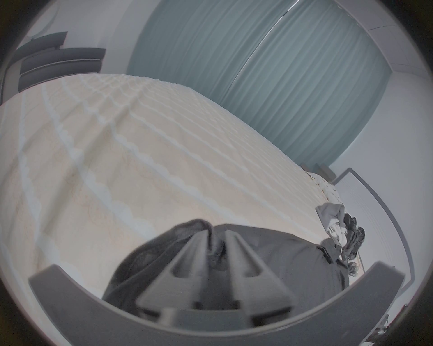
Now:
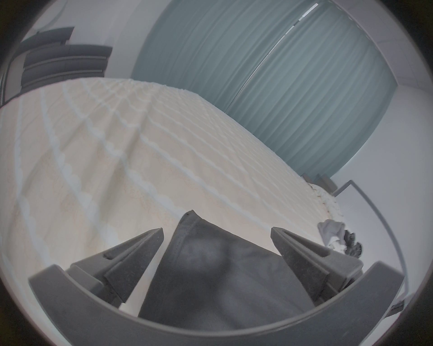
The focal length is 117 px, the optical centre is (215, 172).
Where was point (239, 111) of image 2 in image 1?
[234, 102]
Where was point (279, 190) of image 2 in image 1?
[271, 170]
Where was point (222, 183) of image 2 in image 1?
[206, 153]
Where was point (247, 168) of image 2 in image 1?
[237, 146]
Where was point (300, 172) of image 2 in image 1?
[299, 161]
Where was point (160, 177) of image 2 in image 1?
[143, 142]
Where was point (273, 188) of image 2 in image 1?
[265, 167]
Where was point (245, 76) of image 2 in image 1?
[237, 67]
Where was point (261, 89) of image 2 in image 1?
[254, 80]
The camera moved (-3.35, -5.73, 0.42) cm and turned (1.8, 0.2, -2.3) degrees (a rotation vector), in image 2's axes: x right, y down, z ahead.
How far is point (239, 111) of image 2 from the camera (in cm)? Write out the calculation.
Match in image 1: (234, 102)
Lens distortion: too large to triangulate
Estimated depth ≈ 124.0 cm
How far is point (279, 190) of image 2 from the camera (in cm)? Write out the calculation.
Match in image 1: (271, 170)
Lens distortion: too large to triangulate
Estimated depth ≈ 41.3 cm
